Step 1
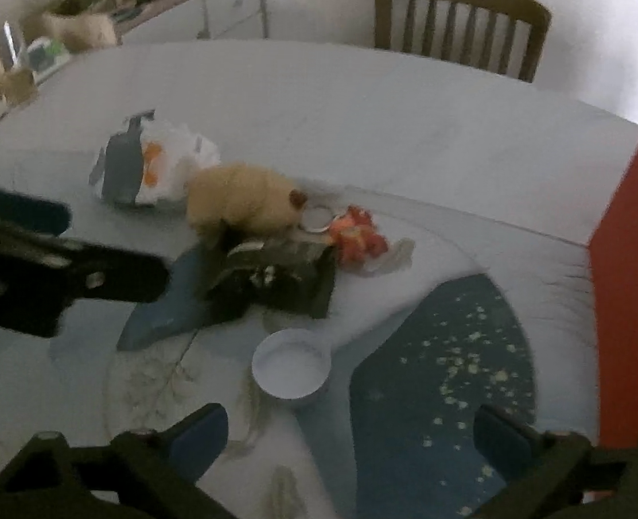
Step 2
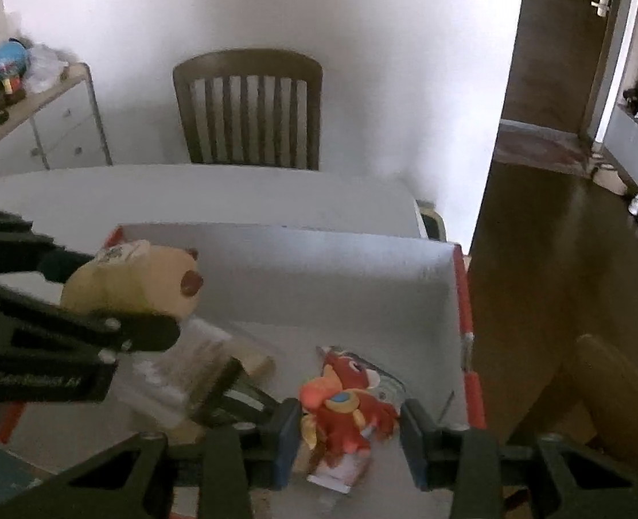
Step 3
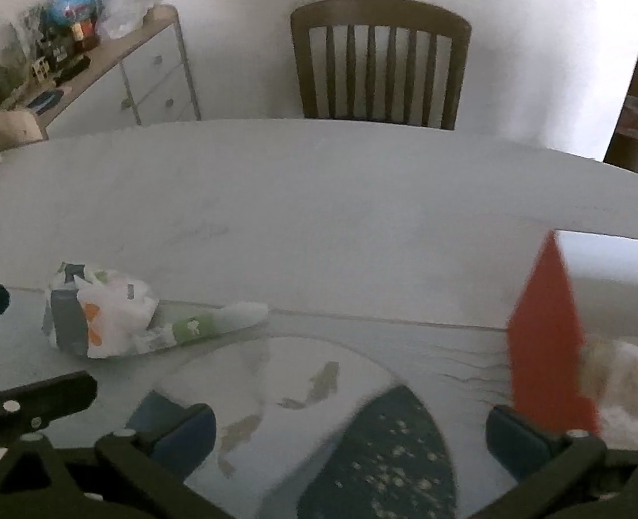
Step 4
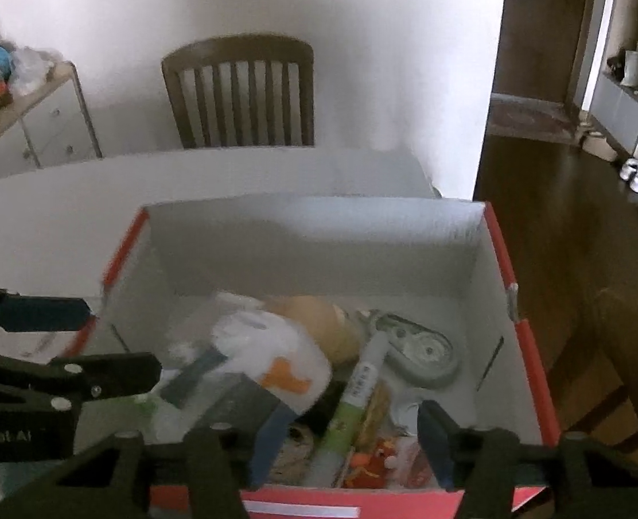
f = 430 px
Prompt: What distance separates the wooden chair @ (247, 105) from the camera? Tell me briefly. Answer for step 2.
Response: 1218 mm.

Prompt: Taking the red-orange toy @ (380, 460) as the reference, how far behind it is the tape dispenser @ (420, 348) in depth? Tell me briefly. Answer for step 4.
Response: by 75 mm

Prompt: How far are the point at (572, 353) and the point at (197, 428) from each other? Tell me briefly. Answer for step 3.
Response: 186 mm

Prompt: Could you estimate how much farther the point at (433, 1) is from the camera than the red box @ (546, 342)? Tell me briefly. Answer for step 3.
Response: Approximately 697 mm.

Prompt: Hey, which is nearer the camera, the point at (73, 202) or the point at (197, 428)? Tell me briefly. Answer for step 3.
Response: Should be the point at (197, 428).

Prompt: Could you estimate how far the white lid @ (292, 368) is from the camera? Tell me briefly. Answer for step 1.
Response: The depth is 215 mm.

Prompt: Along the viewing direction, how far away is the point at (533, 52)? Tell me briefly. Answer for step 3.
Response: It's 959 mm away.

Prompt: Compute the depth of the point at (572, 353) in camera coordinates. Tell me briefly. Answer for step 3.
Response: 192 mm, roughly.

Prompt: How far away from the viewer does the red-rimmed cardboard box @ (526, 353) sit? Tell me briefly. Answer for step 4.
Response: About 210 mm from the camera.

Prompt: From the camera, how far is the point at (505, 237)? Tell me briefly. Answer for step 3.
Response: That's 386 mm.

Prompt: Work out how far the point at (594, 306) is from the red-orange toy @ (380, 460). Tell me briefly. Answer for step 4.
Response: About 291 mm.

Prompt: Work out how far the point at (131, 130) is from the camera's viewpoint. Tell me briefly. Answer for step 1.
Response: I'd say 309 mm.

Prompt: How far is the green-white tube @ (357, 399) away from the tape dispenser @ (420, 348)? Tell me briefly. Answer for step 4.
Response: roughly 76 mm

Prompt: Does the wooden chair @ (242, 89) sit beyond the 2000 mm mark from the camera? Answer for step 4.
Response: no

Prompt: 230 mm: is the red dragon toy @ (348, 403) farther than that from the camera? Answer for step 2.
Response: no

